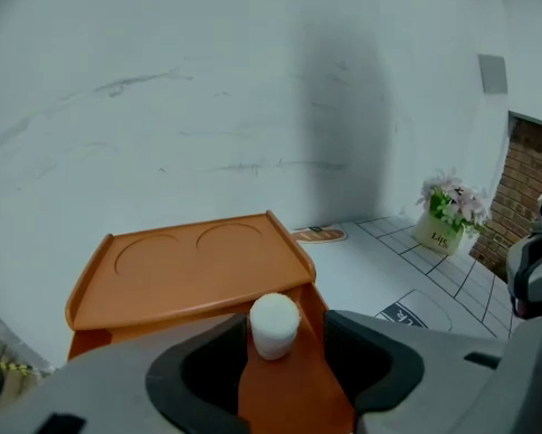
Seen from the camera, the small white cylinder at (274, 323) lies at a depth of 11 cm.
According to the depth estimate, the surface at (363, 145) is 35 cm from the camera.
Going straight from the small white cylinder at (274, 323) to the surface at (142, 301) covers 12 cm.
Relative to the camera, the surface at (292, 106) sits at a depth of 27 cm.
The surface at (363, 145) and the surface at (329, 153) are 10 cm apart.
